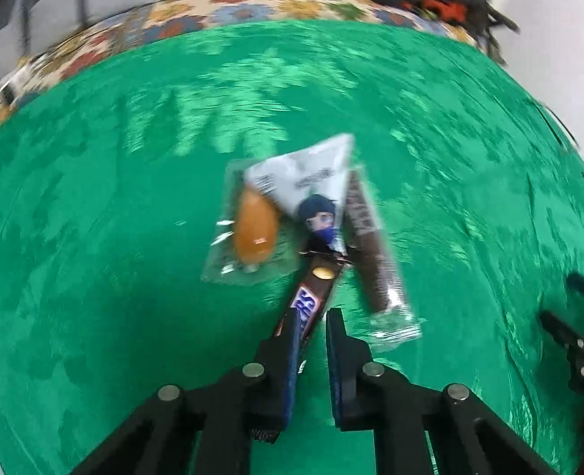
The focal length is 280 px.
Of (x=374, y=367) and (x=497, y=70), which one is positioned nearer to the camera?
(x=374, y=367)

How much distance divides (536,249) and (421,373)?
181 mm

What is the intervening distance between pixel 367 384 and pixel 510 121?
43.2cm

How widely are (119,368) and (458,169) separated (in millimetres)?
308

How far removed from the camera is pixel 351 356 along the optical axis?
0.09 m

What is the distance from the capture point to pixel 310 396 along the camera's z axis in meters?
0.13

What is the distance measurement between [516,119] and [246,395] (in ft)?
1.60

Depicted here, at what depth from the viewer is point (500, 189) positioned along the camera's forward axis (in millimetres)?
215

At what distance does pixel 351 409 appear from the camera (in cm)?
6.5

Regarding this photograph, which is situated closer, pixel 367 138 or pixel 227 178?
pixel 227 178

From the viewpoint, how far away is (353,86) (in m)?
0.26

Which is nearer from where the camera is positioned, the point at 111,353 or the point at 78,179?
the point at 111,353

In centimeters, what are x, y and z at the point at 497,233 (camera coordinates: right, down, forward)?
(17.8, -0.5, 19.0)

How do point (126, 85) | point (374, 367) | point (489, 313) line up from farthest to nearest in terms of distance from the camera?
point (126, 85)
point (489, 313)
point (374, 367)

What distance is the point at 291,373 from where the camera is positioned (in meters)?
0.08

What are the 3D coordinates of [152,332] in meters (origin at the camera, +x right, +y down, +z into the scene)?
(-0.082, 0.054, 0.138)

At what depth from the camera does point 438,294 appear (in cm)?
16.3

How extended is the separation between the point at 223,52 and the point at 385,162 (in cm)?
23.5

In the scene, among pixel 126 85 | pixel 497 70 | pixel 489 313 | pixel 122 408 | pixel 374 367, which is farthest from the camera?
pixel 497 70

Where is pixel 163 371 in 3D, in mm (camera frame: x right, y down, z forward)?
(-74, 74, 129)

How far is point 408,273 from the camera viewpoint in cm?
16.8

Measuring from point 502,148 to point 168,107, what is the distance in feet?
1.22

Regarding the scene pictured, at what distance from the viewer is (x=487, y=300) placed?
0.16m
